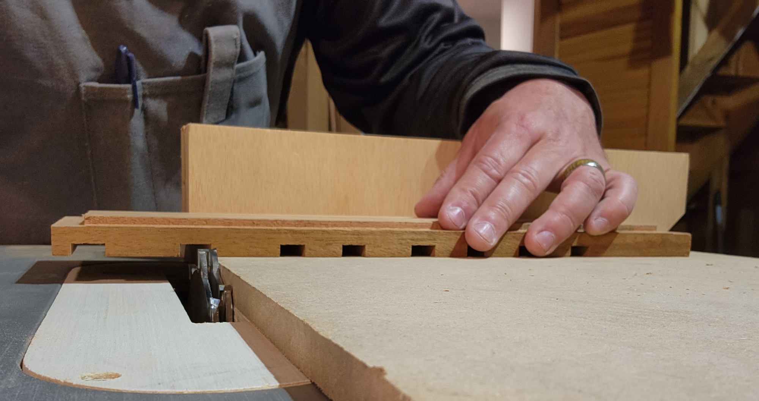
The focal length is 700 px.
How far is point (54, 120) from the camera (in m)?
0.49
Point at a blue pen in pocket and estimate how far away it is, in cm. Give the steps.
Location: (126, 71)
Edge pixels: (120, 45), (136, 108)
Size in the image = sqrt((136 - 120)^2 + (108 - 45)^2) = 65 px
Actual size: about 4.6 cm
Distance from the camera = focal length * actual size / size in the image = 700 * 4.6 / 65 = 49.5 cm
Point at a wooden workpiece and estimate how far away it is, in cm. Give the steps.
Location: (324, 235)
Edge pixels: (51, 230), (688, 244)
Size in the image = sqrt((688 - 51)^2 + (244 - 230)^2) = 637 px
Actual size: about 31.0 cm
Distance from the camera = focal length * actual size / size in the image = 700 * 31.0 / 637 = 34.1 cm
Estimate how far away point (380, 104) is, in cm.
62.2
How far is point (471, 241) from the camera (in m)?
0.36
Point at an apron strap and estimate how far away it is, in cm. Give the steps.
Location: (218, 70)
Edge pixels: (212, 123), (224, 25)
Size in the image = sqrt((224 - 212)^2 + (123 - 25)^2) = 99 px
Actual size: about 7.2 cm
Distance from the camera = focal length * actual size / size in the image = 700 * 7.2 / 99 = 50.9 cm
